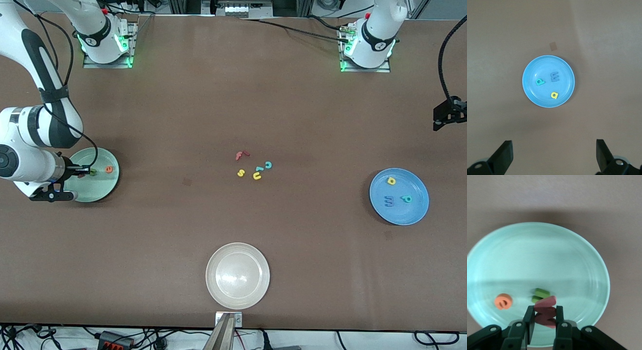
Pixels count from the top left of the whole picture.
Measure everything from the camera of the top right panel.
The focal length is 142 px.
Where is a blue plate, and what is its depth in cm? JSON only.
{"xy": [531, 93], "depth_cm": 54.8}
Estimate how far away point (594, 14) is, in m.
0.52
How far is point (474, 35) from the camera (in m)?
0.54
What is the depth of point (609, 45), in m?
0.53
